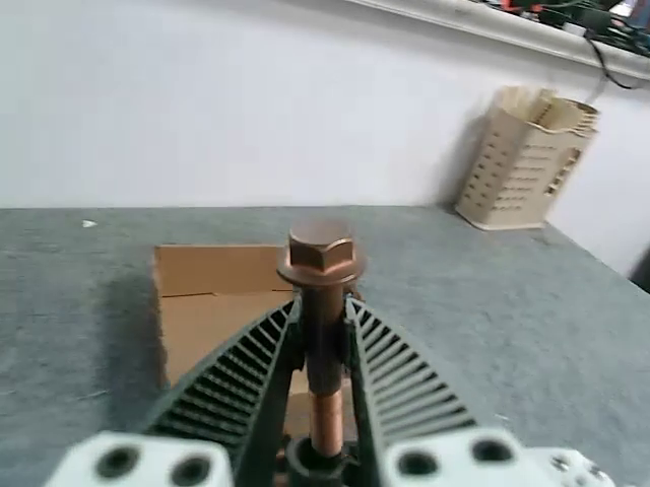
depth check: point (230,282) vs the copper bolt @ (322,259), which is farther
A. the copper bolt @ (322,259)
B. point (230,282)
B
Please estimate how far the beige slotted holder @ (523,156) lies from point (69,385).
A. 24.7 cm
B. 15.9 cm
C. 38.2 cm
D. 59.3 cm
D
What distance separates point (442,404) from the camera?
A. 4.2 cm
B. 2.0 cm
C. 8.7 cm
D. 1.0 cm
C
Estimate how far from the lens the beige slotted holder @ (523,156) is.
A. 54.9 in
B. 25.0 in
B
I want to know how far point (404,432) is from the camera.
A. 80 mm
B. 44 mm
A
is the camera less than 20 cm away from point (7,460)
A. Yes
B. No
B
